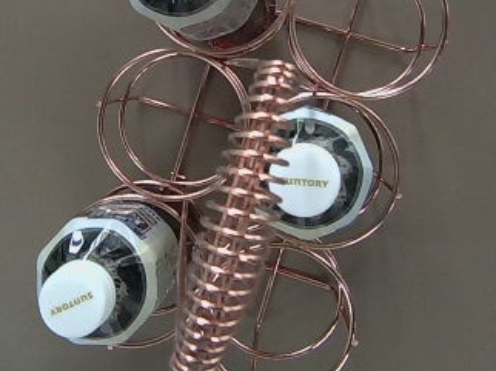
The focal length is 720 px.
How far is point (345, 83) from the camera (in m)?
0.513
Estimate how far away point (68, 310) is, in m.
0.319
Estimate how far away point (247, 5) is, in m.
0.389
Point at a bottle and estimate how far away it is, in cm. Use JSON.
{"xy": [107, 267], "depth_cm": 34.3}
